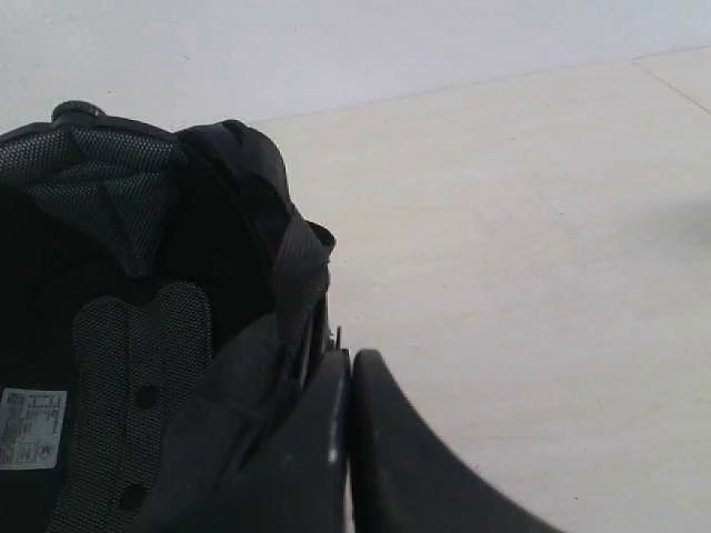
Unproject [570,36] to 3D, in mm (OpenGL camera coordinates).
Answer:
(250, 240, -638)

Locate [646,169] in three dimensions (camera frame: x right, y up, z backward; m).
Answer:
(0.239, 0.061, -0.452)

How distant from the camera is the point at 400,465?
0.07 metres

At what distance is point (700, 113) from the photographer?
0.51 meters

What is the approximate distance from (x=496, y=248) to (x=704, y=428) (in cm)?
17.3

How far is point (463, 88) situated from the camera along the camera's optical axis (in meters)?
0.65

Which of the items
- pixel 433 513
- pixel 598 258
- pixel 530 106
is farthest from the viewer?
pixel 530 106

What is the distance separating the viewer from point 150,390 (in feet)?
0.97

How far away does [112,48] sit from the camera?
24.01 inches

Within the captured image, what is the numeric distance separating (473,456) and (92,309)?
0.22 meters

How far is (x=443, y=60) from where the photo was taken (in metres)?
0.65

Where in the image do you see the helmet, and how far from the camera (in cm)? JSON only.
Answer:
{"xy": [134, 334], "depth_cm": 30.8}

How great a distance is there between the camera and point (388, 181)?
0.50m

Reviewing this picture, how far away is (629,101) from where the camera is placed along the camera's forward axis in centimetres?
55.6

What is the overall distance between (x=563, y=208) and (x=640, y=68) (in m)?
0.30

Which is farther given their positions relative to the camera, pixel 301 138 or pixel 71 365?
pixel 301 138

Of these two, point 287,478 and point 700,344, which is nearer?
point 287,478

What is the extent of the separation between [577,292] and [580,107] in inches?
11.33
